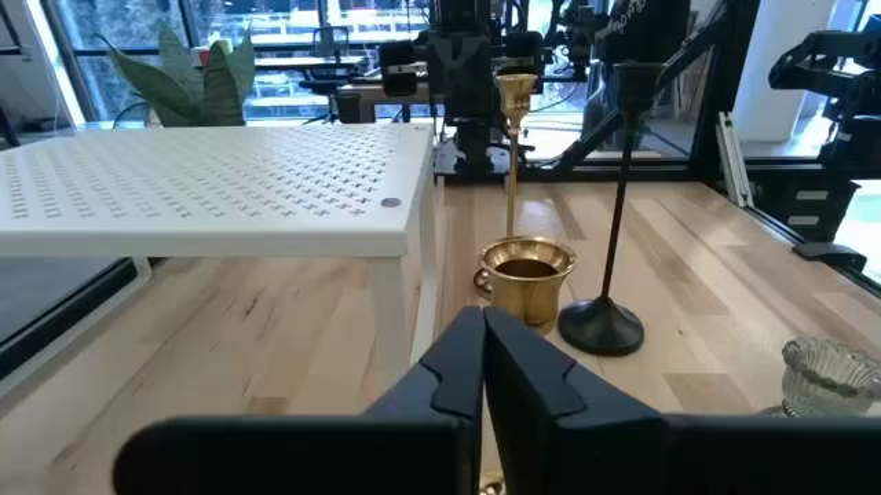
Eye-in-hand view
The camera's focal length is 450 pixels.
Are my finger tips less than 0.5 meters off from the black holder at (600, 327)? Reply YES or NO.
YES
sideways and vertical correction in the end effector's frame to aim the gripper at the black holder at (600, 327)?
right 0.117 meters / down 0.126 meters
